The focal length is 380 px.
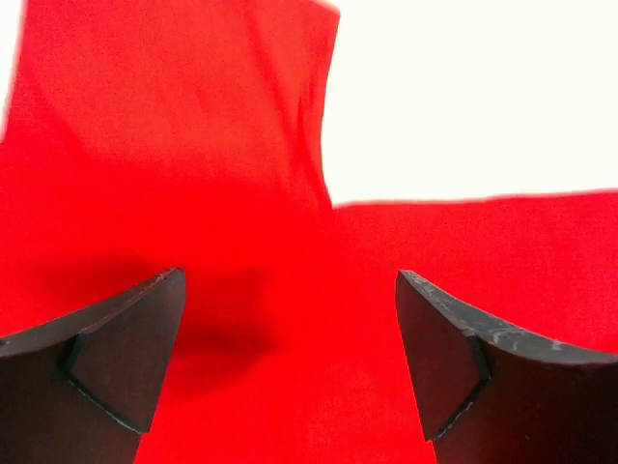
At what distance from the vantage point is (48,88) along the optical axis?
194mm

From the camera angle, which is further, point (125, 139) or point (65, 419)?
point (125, 139)

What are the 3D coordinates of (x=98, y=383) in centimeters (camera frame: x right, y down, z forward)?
(-4.8, 3.5, 9.0)

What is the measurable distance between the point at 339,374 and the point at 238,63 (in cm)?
22.0

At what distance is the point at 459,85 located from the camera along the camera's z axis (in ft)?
0.938

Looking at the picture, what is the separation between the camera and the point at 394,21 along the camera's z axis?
260mm

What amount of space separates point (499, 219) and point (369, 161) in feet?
0.438

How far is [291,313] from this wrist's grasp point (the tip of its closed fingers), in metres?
0.112

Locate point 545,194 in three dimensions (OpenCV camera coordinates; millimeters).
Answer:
(215, -36, 332)

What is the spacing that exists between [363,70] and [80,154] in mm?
183

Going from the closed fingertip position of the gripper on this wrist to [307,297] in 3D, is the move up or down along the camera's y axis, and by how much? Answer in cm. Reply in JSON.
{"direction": "down", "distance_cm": 2.5}

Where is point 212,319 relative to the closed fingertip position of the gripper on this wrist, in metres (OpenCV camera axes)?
(-0.050, 0.036, 0.089)

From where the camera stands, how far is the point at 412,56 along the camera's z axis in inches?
10.57

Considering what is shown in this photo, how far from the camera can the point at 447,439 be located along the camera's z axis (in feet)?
0.314

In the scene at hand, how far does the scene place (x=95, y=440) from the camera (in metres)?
0.088

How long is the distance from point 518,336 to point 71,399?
3.80 inches

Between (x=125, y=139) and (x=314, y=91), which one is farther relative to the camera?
(x=314, y=91)

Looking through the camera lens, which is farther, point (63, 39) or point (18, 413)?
point (63, 39)

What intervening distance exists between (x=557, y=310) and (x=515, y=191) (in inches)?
5.01

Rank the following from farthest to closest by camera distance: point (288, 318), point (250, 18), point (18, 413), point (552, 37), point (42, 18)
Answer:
point (552, 37) > point (288, 318) > point (250, 18) > point (42, 18) > point (18, 413)

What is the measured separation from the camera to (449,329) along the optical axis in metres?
0.093

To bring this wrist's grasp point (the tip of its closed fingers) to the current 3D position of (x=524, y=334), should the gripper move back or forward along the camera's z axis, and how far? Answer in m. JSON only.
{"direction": "back", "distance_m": 0.065}

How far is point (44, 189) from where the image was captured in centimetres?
19.8

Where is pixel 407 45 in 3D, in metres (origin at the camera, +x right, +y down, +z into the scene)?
(0.075, -0.134, 0.266)

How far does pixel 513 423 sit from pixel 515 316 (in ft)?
1.021

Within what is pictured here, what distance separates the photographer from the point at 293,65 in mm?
238

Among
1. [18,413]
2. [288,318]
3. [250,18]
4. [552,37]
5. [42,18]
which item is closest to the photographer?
[18,413]
